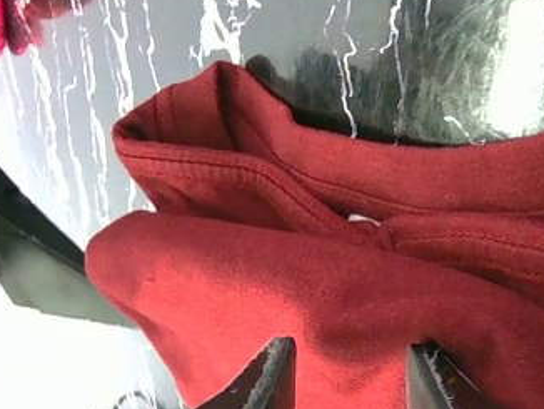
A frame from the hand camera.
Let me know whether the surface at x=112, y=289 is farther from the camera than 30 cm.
Nope.
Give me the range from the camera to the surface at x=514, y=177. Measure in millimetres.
Roughly 129 mm.
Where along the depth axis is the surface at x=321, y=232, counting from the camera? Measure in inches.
Roughly 6.8 in.
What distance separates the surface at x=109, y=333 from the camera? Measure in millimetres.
Roughly 520 mm.
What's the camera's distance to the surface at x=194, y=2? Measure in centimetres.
Roughly 25.1 cm.
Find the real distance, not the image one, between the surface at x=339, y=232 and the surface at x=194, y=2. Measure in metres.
Roughly 0.125 m.
